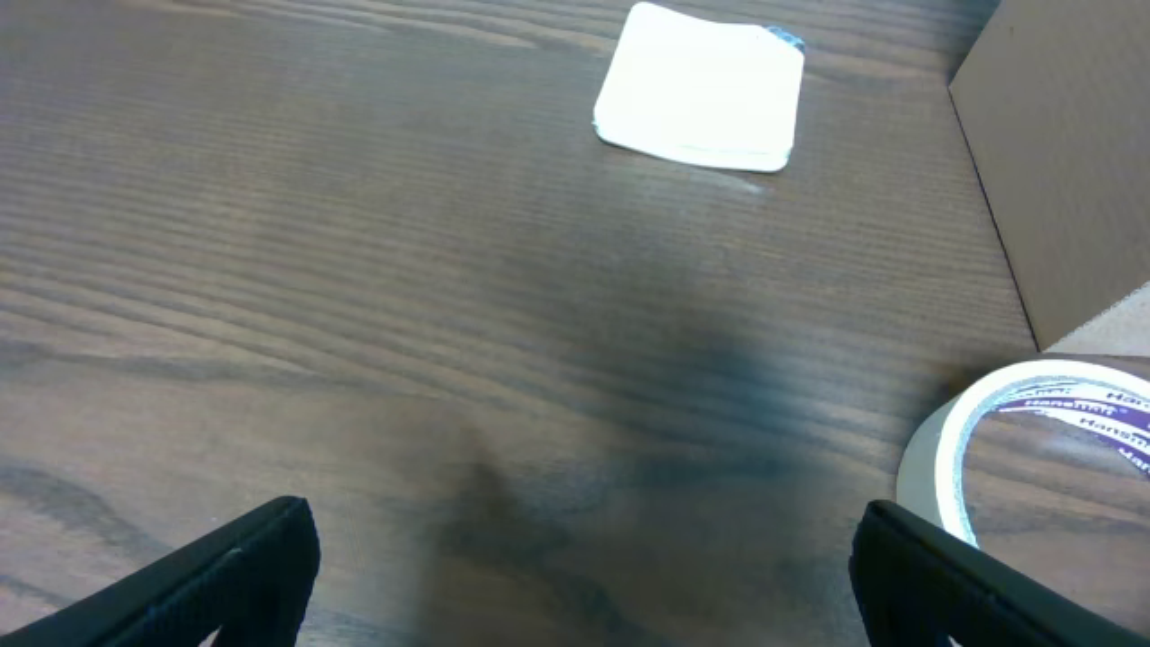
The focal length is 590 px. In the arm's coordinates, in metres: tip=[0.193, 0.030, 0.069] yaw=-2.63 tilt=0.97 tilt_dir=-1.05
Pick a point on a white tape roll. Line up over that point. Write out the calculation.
White tape roll: at (1075, 392)
Spot straight below the gripper: (579, 584)
Gap right in the image ≈ 0.146 m
Gap up in the image ≈ 0.050 m
Image right, in the arm's axes = (cos(yaw), sin(yaw)) = (cos(-2.63), sin(-2.63)) = (-0.872, -0.490)
Image up, in the arm's axes = (-sin(yaw), cos(yaw)) = (0.490, -0.872)
Move = gap right × image right + gap up × image up = 0.146 × (-0.872, -0.490) + 0.050 × (0.490, -0.872) = (-0.103, -0.115) m
New position = tip + move = (0.193, 0.030) + (-0.103, -0.115) = (0.090, -0.085) m
Length of the move = √((-0.103)² + (-0.115)²) = 0.154 m
Lined up to begin with (within 0.02 m)? 0.154 ≥ 0.02, so no
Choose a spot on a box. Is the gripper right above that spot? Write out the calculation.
Box: at (1052, 81)
Spot straight below the gripper: (579, 584)
Gap right in the image ≈ 0.157 m
Gap up in the image ≈ 0.148 m
Image right, in the arm's axes = (cos(yaw), sin(yaw)) = (cos(-2.63), sin(-2.63)) = (-0.872, -0.490)
Image up, in the arm's axes = (-sin(yaw), cos(yaw)) = (0.490, -0.872)
Move = gap right × image right + gap up × image up = 0.157 × (-0.872, -0.490) + 0.148 × (0.490, -0.872) = (-0.064, -0.206) m
New position = tip + move = (0.193, 0.030) + (-0.064, -0.206) = (0.129, -0.176) m
Length of the move = √((-0.064)² + (-0.206)²) = 0.216 m
Lined up (within 0.02 m)? 0.216 ≥ 0.02, so no
